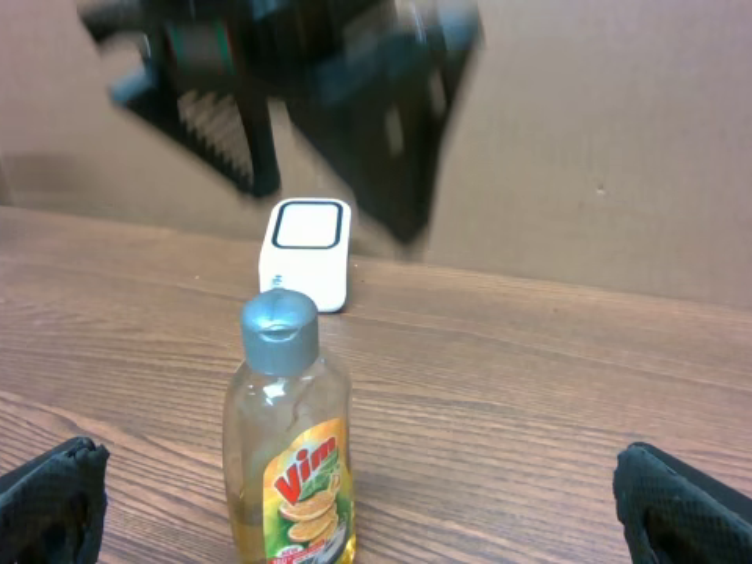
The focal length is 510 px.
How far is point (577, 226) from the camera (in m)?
0.576
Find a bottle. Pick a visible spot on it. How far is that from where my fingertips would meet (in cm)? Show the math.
Where the fingertips would meet: pixel (372, 466), depth ≈ 9.5 cm
Bottle: pixel (289, 478), depth ≈ 22.1 cm
Ahead = object depth - fingertip depth = 22.1 - 9.5 = 12.6 cm
Right of the fingertips ≈ -3.6 cm
Down from the fingertips ≈ 5.2 cm
Distance = √(ahead² + right² + down²) = √(12.6² + (-3.6)² + 5.2²) = 14.1 cm
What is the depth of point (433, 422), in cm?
38.2
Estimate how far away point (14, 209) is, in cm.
86.3
